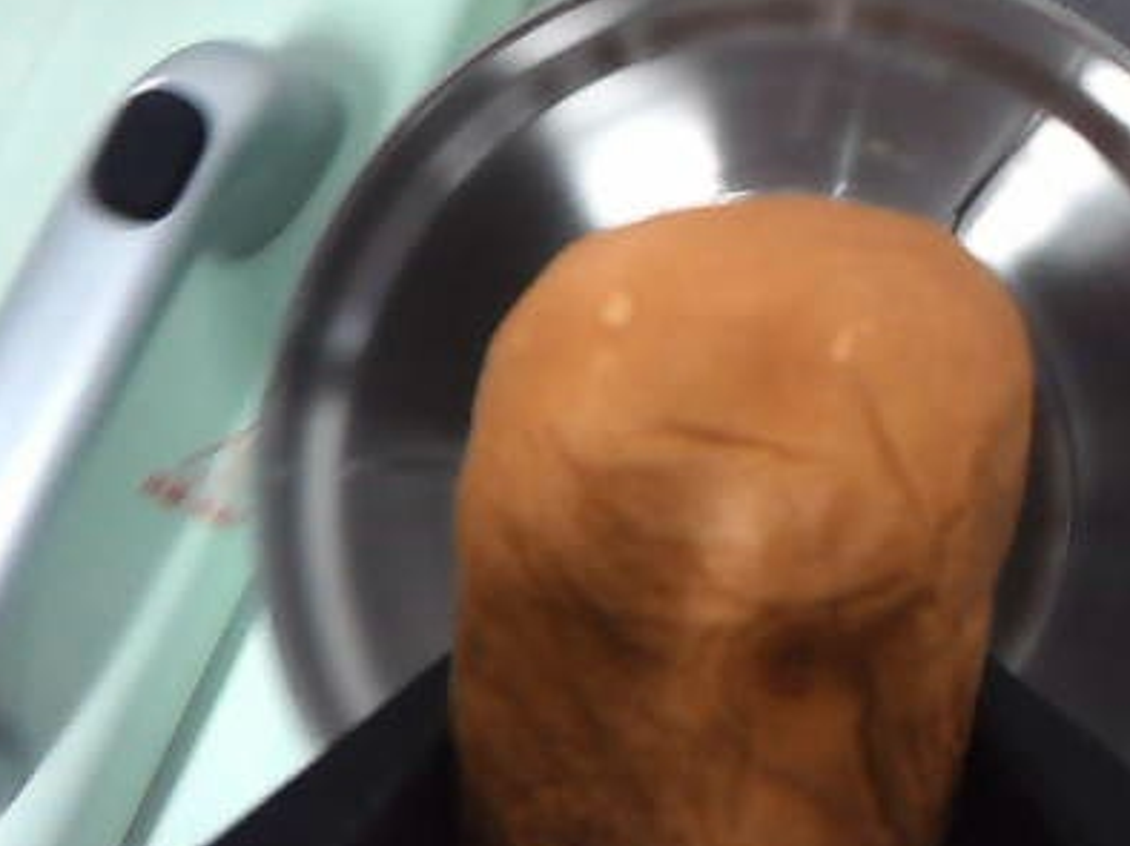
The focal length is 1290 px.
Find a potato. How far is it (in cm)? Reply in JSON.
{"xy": [744, 615], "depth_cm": 9.0}
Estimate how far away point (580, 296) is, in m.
0.099
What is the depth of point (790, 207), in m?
0.103
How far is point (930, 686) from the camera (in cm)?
9.5
